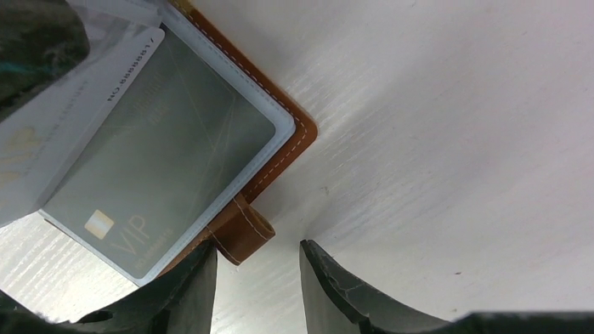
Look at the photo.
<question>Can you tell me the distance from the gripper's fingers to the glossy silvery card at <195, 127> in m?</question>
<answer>0.053 m</answer>
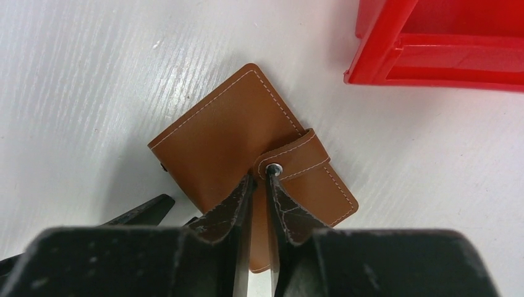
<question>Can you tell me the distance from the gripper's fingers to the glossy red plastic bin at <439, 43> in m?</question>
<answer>0.103 m</answer>
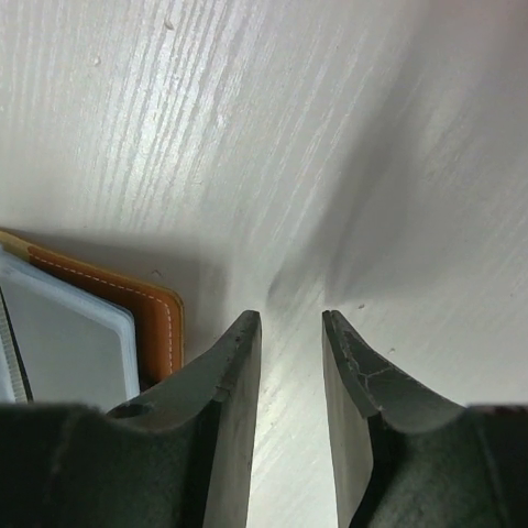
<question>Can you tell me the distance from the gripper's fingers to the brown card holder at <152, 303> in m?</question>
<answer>0.044 m</answer>
